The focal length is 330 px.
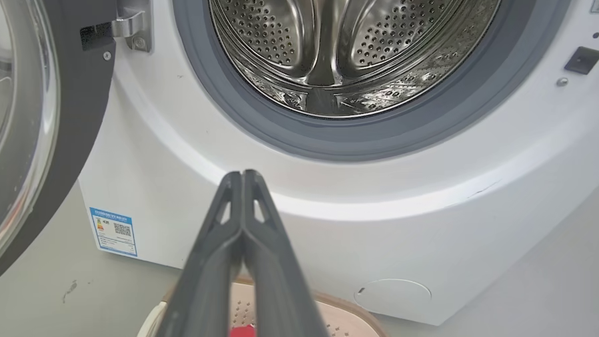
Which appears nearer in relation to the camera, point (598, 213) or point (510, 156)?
point (510, 156)

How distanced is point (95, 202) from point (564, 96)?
57.8 centimetres

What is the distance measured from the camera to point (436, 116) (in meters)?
0.37

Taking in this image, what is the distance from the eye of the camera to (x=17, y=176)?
0.595 feet

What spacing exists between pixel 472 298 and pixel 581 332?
0.34 m

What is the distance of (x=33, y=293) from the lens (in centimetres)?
48.4

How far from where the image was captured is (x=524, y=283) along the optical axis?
2.479 feet

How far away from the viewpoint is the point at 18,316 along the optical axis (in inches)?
17.75

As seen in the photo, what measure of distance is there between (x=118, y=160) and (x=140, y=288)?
0.26m

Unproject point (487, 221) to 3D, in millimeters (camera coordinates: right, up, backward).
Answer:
(223, -64, -429)

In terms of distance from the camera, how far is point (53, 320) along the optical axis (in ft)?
1.52

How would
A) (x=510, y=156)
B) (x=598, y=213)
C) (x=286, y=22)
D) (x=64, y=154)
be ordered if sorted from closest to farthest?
(x=64, y=154), (x=510, y=156), (x=286, y=22), (x=598, y=213)

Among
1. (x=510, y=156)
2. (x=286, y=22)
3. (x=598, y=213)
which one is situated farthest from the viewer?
(x=598, y=213)

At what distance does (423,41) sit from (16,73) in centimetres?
70.7

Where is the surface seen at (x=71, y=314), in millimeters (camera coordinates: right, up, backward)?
(-362, -235, -476)

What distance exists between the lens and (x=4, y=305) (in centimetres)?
45.7

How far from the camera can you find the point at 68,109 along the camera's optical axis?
248 mm

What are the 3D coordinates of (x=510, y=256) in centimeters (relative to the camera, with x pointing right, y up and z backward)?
(27.3, -11.5, -47.0)

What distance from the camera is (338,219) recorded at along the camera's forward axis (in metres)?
0.44

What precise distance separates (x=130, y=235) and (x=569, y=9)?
1.942 feet

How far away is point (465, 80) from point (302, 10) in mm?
409

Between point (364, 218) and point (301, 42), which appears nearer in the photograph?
point (364, 218)
